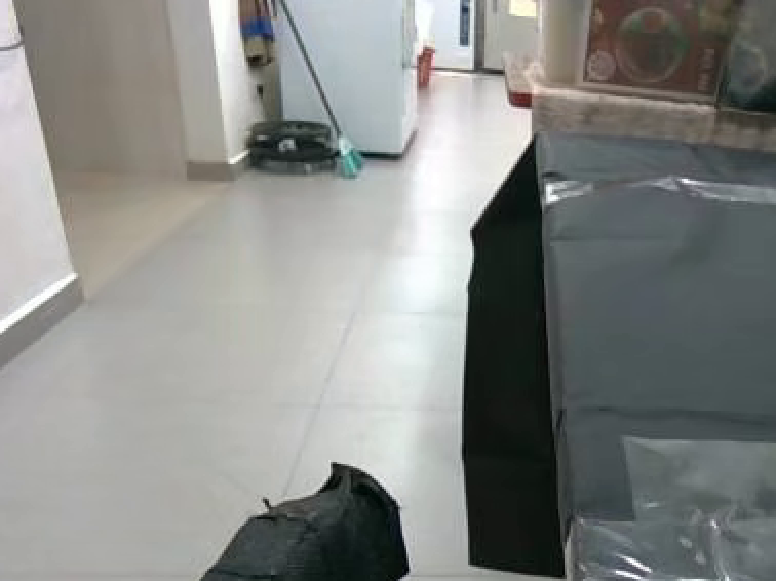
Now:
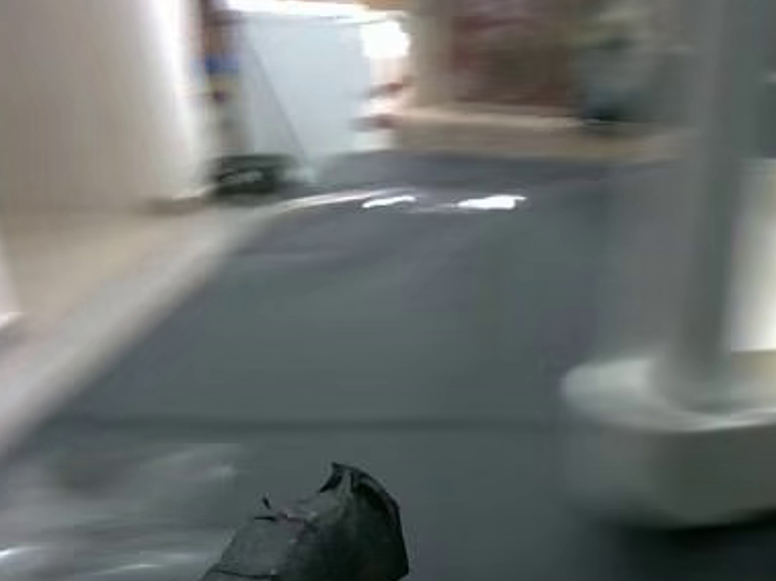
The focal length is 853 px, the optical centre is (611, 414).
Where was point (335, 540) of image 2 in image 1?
on the gripper
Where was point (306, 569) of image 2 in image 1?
on the gripper
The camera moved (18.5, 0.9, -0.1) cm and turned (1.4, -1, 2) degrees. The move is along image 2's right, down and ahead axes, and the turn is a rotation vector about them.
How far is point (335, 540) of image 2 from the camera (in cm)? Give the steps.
Same point in image 1: it moves with the camera, so can't triangulate
Estimated depth ≈ 8.4 cm
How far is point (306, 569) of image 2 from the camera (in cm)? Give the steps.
Same point in image 1: it moves with the camera, so can't triangulate
Estimated depth ≈ 7.8 cm
